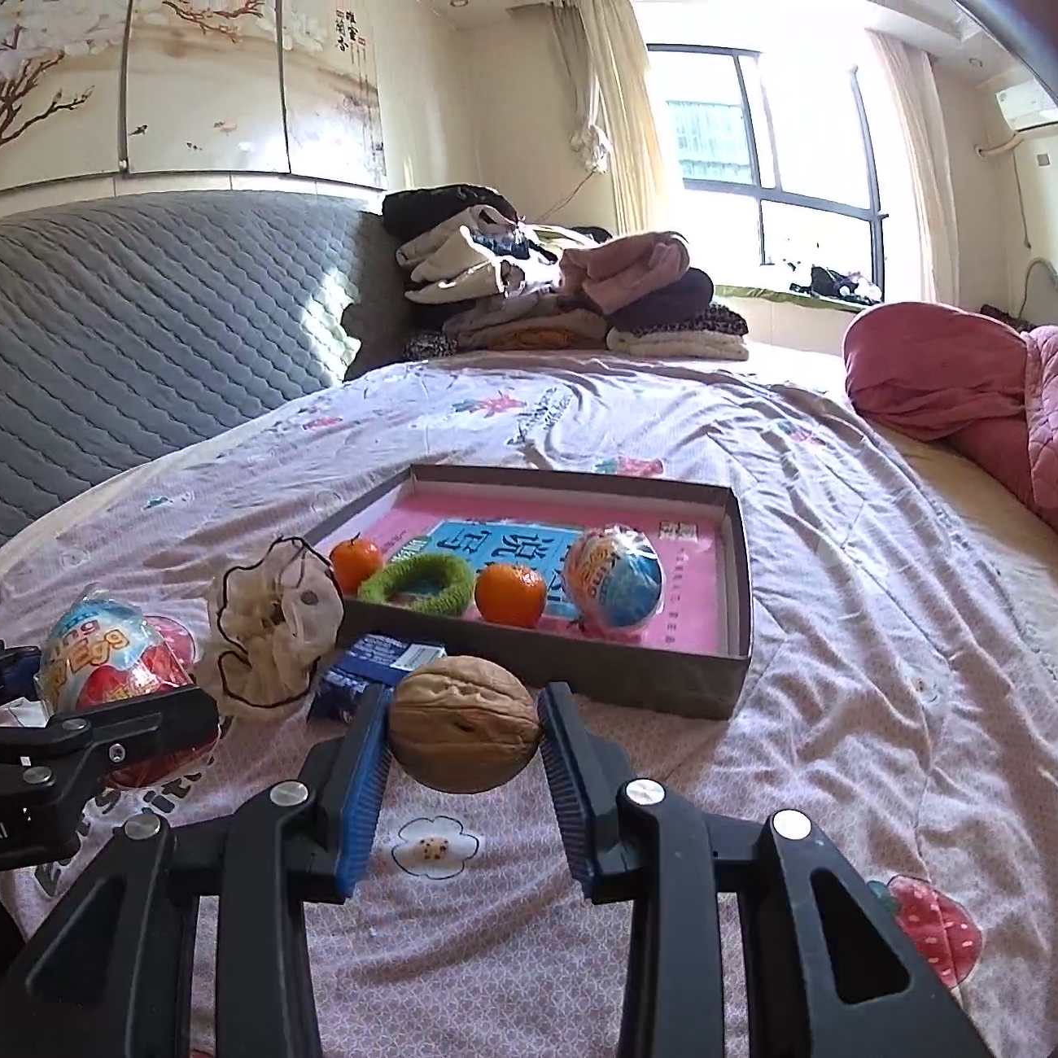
1. Planning a pinch grasp on the walnut at pixel (x=462, y=721): how wide is it? Roughly is fine.
33 millimetres
2. I'd like to know the distance between the walnut at pixel (x=462, y=721) and the colourful ball at pixel (x=611, y=567). Roughly is fine.
165 millimetres
3. What's the range from the camera to the colourful ball at pixel (x=611, y=567)? Roughly is fine.
244 millimetres
4. How far does the walnut at pixel (x=462, y=721) lie from the point of view of this shot? Roughly is fine.
100 millimetres
